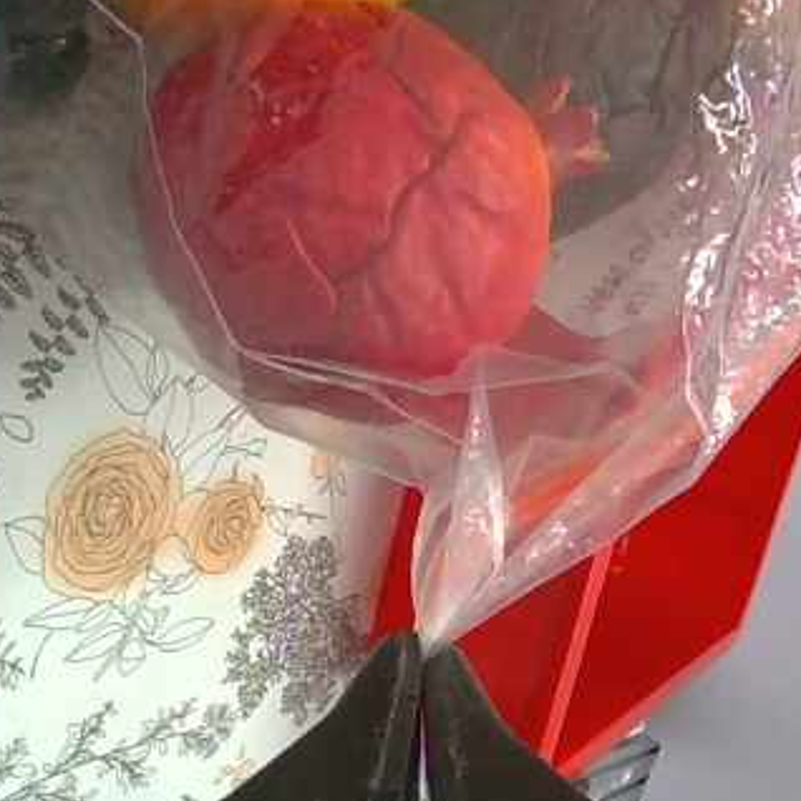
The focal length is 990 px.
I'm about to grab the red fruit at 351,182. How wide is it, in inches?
about 2.2 inches
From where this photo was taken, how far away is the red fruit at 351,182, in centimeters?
about 13.5 centimeters
